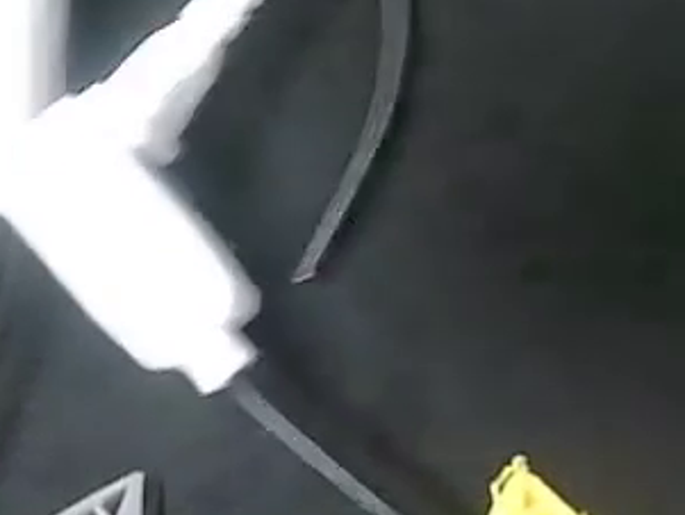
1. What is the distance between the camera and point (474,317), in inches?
7.4 inches
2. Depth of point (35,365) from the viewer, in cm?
19.7 centimetres
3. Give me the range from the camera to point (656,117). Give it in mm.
185 millimetres
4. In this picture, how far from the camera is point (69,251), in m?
0.171 metres
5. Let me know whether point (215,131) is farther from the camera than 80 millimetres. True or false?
True
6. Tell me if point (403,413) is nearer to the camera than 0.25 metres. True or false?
True
